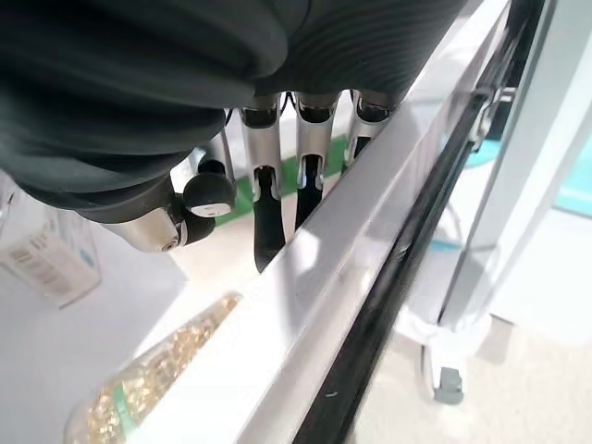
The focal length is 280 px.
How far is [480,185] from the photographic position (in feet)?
0.946

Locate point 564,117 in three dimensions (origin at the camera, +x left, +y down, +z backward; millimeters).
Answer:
(-232, -91, -241)

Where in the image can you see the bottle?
(148, 388)

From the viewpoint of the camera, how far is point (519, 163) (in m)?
0.271

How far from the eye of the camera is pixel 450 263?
398 mm

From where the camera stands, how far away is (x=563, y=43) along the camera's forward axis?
191 millimetres

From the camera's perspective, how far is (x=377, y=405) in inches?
22.77

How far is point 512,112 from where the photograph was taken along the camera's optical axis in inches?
9.08

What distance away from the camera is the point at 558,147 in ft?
0.866

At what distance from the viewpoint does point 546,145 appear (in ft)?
0.862

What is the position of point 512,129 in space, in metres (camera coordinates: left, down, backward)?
(-0.185, -0.080, -0.239)
